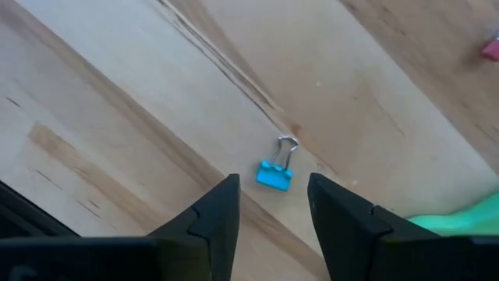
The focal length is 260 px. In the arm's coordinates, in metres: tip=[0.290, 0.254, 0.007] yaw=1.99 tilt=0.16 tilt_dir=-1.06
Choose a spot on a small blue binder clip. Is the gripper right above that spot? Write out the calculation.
Small blue binder clip: at (274, 176)
Going straight down, the gripper lands at: (281, 169)
Gap right in the image ≈ -0.003 m
Gap up in the image ≈ -0.004 m
Image right, in the arm's axes = (cos(yaw), sin(yaw)) = (cos(1.99), sin(1.99)) = (-0.407, 0.913)
Image up, in the arm's axes = (-sin(yaw), cos(yaw)) = (-0.913, -0.407)
Move = gap right · image right + gap up · image up = -0.003 · (-0.407, 0.913) + (-0.004) · (-0.913, -0.407) = (0.005, -0.001) m
New position = tip + move = (0.290, 0.254) + (0.005, -0.001) = (0.295, 0.253) m
Distance to move = √(0.005² + (-0.001)²) = 0.005 m
Lined up (within 0.02 m)? 0.005 < 0.02, so yes
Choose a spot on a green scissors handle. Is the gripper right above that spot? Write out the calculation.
Green scissors handle: at (468, 218)
Going straight down, the gripper lands at: (281, 169)
Gap right in the image ≈ 0.089 m
Gap up in the image ≈ -0.020 m
Image right, in the arm's axes = (cos(yaw), sin(yaw)) = (cos(1.99), sin(1.99)) = (-0.407, 0.913)
Image up, in the arm's axes = (-sin(yaw), cos(yaw)) = (-0.913, -0.407)
Move = gap right · image right + gap up · image up = 0.089 · (-0.407, 0.913) + (-0.020) · (-0.913, -0.407) = (-0.018, 0.089) m
New position = tip + move = (0.290, 0.254) + (-0.018, 0.089) = (0.272, 0.343) m
Distance to move = √((-0.018)² + 0.089²) = 0.091 m
Lined up (within 0.02 m)? 0.091 ≥ 0.02, so no
